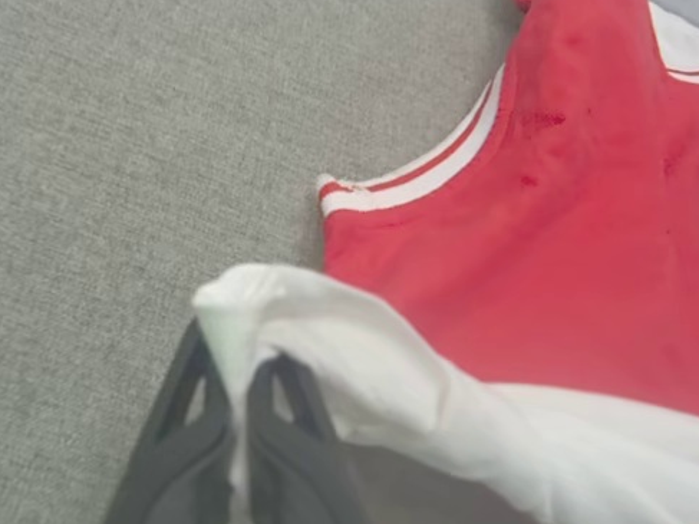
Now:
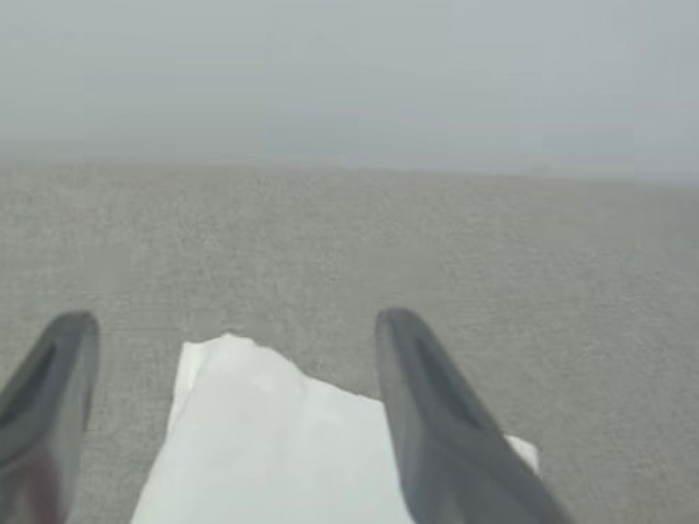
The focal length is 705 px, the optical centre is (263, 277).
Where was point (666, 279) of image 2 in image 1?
out of view
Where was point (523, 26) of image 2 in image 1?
out of view
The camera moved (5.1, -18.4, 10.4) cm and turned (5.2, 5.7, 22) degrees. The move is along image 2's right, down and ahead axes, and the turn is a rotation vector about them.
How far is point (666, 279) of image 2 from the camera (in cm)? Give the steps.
In image 1: out of view, so can't triangulate
Depth: about 36.7 cm
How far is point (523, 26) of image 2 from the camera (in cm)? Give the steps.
In image 1: out of view, so can't triangulate
Depth: about 53.2 cm
